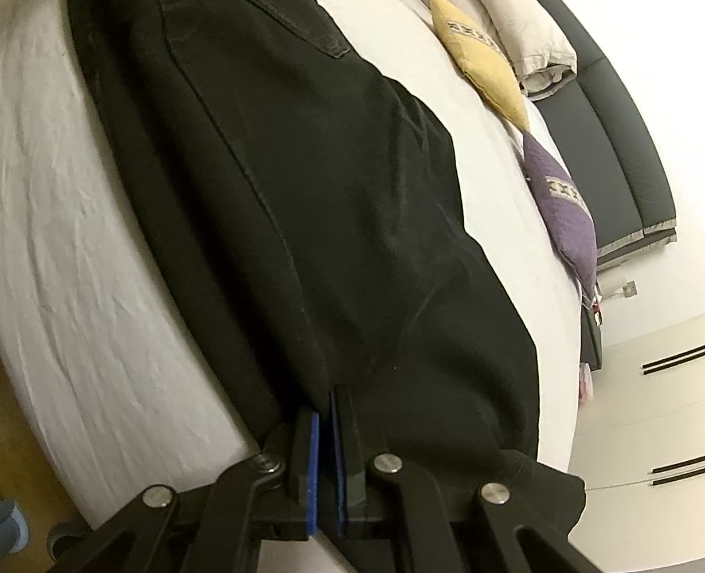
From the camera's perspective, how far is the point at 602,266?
1789 mm

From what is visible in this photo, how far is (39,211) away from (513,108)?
3.350 feet

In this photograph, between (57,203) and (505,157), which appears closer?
(57,203)

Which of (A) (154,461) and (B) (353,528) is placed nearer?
(B) (353,528)

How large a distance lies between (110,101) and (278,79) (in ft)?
0.32

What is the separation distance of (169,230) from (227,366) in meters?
0.05

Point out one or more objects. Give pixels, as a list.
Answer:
- pants (298, 182)

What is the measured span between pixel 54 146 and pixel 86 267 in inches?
2.10

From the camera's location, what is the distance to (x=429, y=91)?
1.447 feet

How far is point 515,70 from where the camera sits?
1139 millimetres

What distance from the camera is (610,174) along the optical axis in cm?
149.1

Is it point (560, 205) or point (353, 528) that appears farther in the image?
point (560, 205)

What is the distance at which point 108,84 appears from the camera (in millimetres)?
107

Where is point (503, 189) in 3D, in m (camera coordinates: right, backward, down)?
(0.258, -0.545, -0.165)

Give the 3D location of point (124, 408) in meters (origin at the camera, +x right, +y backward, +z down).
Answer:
(-0.074, -0.093, 0.040)

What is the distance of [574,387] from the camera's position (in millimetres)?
603

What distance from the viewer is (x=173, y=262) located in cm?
11.2

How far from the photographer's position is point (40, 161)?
0.285ft
